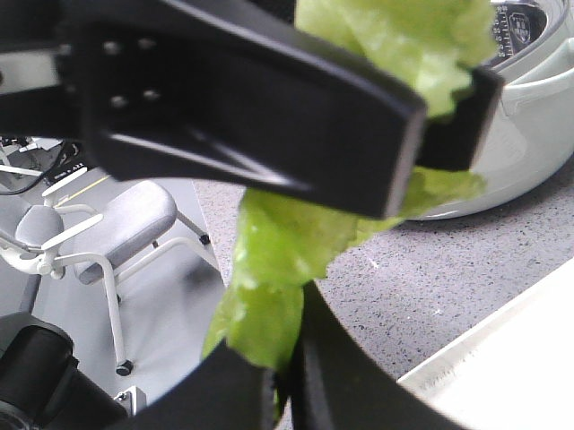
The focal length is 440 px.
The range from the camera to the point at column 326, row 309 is 10 cm.
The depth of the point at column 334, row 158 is 7 cm.
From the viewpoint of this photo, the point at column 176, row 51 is 8 cm away.
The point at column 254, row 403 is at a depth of 6 cm.
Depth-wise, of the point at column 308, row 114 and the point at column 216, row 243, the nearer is the point at column 308, row 114.
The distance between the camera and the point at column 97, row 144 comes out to 9 cm.
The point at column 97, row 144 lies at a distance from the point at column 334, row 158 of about 5 cm.
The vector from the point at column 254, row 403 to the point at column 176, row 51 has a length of 6 cm.
